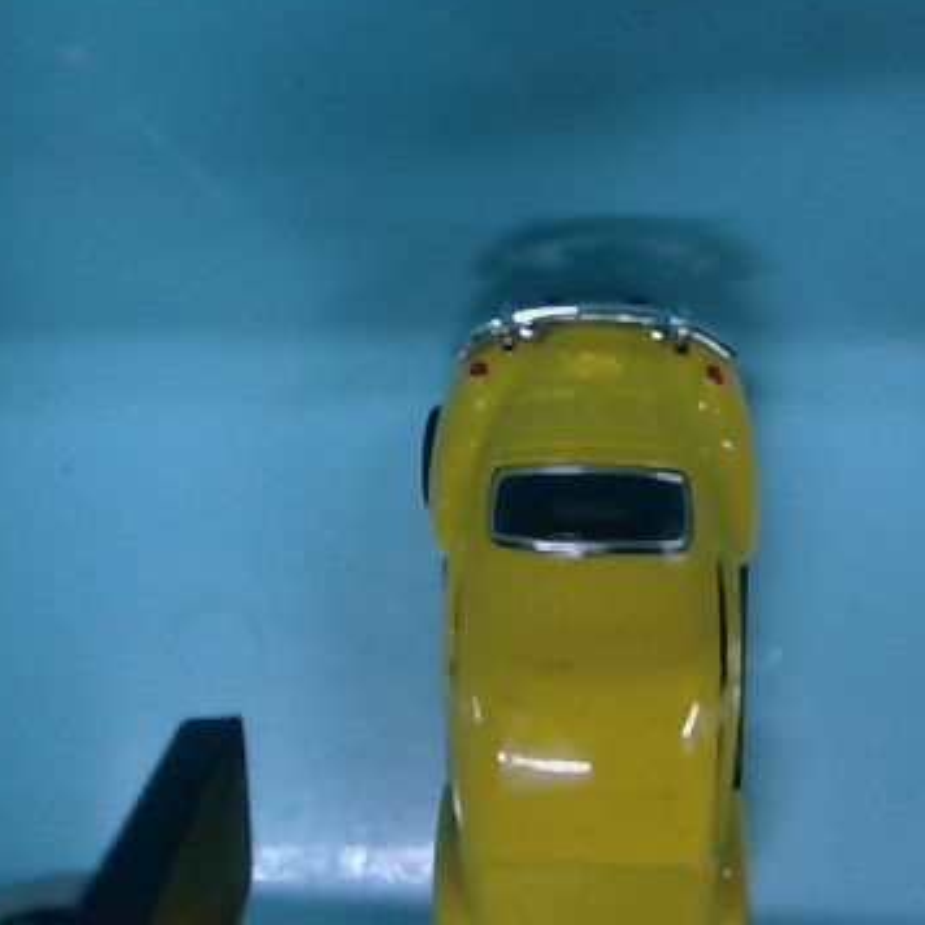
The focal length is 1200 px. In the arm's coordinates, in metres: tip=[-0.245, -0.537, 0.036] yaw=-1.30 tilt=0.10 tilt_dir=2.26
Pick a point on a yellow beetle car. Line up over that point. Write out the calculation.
Yellow beetle car: at (596, 666)
Spot straight below the gripper: (609, 742)
Offset right in the image ≈ -0.001 m
Offset up in the image ≈ 0.010 m
Image right, in the arm's axes = (cos(yaw), sin(yaw)) = (cos(-1.30), sin(-1.30)) = (0.267, -0.964)
Image up, in the arm's axes = (-sin(yaw), cos(yaw)) = (0.964, 0.267)
Move = offset right · image right + offset up · image up = -0.001 · (0.267, -0.964) + 0.010 · (0.964, 0.267) = (0.009, 0.004) m
Target = tip + move = (-0.245, -0.537) + (0.009, 0.004) = (-0.236, -0.533) m
Distance to move = √(0.009² + 0.004²) = 0.010 m
Lined up already (within 0.02 m)? 0.010 < 0.02, so yes
